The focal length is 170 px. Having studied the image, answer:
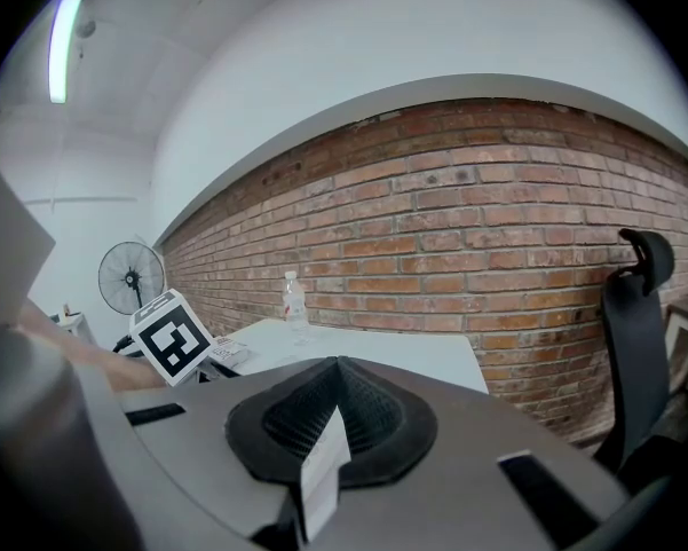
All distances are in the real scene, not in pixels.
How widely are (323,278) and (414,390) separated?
0.563 metres

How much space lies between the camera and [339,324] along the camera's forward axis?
0.620 metres

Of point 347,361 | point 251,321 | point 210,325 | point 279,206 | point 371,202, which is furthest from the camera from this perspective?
point 210,325

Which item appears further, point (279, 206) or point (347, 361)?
point (279, 206)

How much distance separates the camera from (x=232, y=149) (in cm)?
54.9

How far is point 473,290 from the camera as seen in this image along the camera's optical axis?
422 millimetres

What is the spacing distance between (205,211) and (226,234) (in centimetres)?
36.1

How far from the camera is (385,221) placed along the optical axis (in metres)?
0.499

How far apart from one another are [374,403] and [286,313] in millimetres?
460

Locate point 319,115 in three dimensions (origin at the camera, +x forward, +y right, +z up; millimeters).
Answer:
(391, -66, 467)

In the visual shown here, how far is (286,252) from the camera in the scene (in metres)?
0.677

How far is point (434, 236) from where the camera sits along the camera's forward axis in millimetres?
448

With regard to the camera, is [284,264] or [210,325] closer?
[284,264]

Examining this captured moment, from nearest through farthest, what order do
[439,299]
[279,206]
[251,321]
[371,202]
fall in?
[439,299] → [371,202] → [279,206] → [251,321]

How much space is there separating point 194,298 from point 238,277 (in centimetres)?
87.6

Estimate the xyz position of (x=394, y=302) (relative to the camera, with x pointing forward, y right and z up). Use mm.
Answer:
(524, 156, -85)

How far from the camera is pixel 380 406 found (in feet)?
0.222

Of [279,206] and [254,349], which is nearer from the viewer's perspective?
[254,349]

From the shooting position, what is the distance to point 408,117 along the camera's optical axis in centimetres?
40.8

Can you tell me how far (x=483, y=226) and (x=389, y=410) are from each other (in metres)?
0.519

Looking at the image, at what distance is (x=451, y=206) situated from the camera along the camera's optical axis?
1.365 ft

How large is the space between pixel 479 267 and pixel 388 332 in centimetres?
33.4

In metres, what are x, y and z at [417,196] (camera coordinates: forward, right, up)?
(0.450, 0.211, 0.225)
